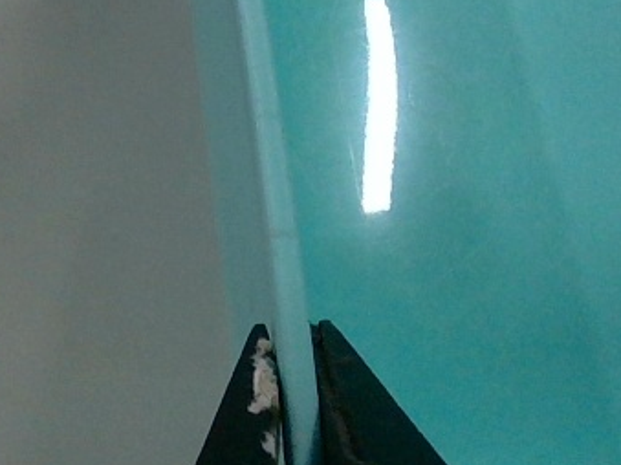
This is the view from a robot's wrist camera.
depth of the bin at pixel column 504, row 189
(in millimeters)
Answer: 218 mm
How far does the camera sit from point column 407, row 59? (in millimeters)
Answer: 216 mm
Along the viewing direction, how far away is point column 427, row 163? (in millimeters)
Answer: 213 mm
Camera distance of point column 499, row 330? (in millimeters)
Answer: 212 mm
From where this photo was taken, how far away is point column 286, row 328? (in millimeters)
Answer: 87 mm
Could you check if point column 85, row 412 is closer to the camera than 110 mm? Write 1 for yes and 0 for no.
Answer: 0
